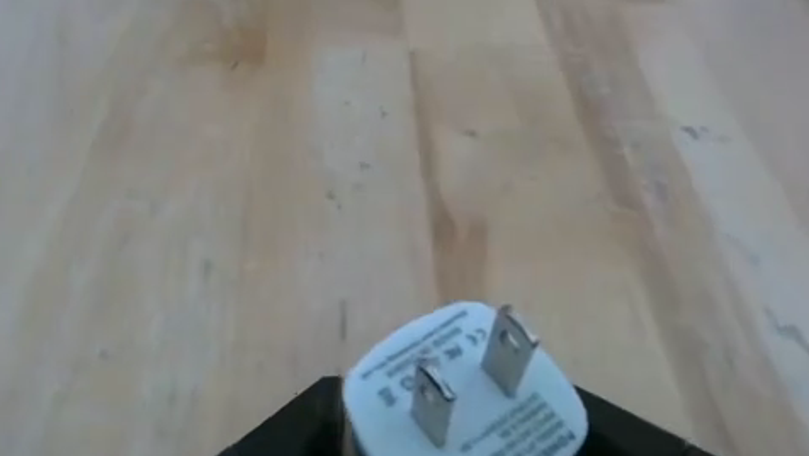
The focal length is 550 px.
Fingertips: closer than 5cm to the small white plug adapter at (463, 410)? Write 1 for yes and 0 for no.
1
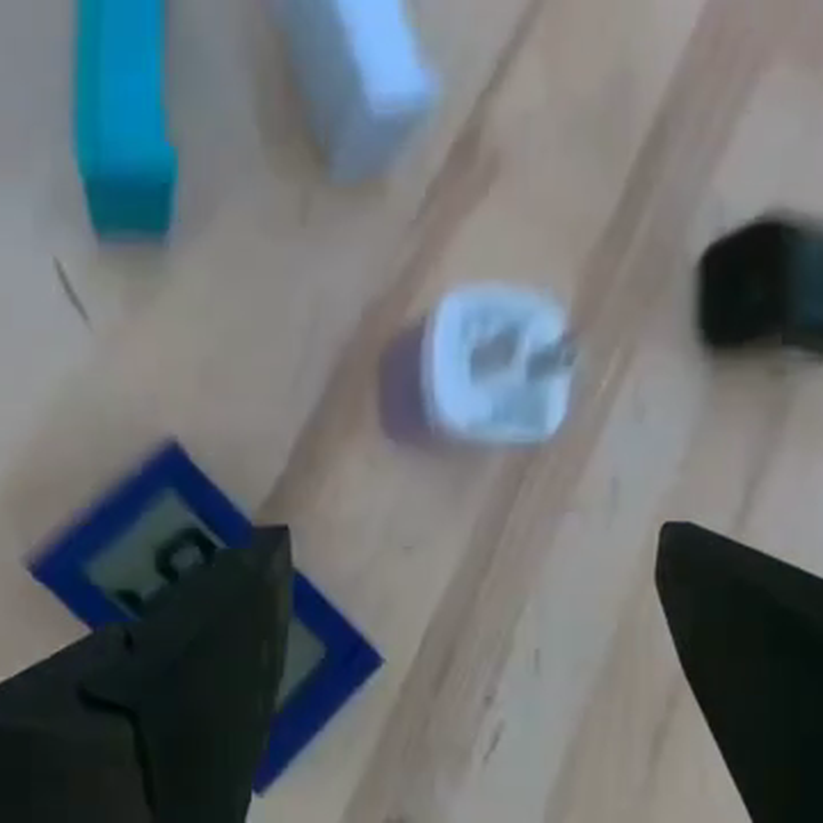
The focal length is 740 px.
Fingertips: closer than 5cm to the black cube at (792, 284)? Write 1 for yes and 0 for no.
0
